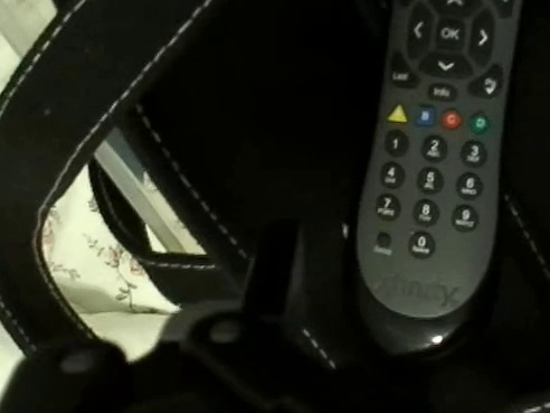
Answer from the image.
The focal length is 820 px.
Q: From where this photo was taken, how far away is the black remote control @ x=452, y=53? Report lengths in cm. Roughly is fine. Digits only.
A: 26
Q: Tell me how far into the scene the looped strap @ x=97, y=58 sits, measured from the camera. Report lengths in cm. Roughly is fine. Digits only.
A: 25
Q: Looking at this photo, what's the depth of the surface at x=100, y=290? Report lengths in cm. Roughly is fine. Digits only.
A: 76
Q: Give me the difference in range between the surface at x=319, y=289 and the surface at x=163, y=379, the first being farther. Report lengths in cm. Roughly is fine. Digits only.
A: 16
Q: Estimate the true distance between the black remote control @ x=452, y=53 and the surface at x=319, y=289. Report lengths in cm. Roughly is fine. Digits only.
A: 9
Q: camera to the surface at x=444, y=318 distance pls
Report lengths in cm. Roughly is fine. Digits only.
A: 27
